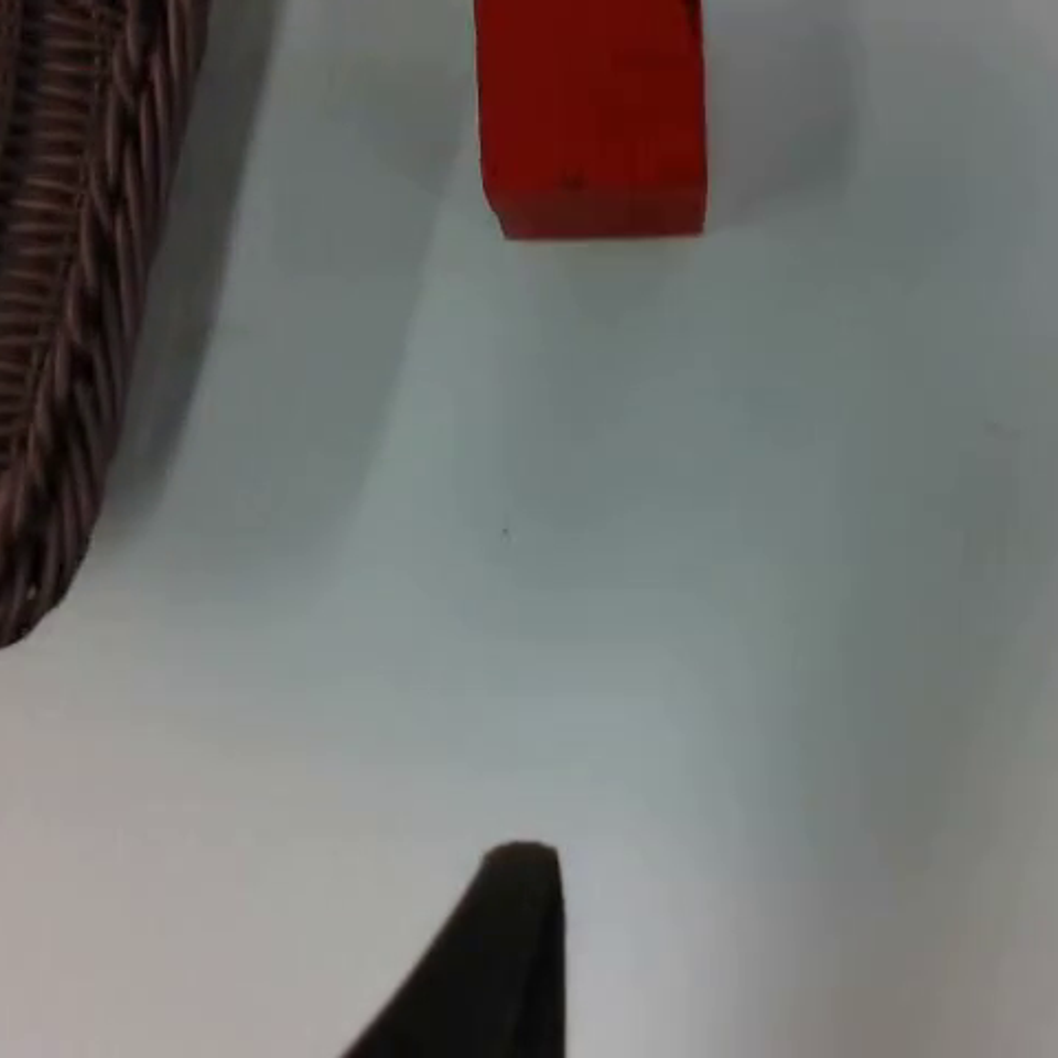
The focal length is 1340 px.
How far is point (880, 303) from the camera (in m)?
0.33
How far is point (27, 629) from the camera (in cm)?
28.2
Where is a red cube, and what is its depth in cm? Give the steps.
Pixel: (589, 111)
Opposite edges: (479, 120), (704, 120)
Apparent span = 704 - 479 = 225 px
Actual span ~ 4.7 cm
Distance from the camera = focal length * actual span / apparent span = 1340 * 4.7 / 225 = 28.0 cm
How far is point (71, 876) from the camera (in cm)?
33.5
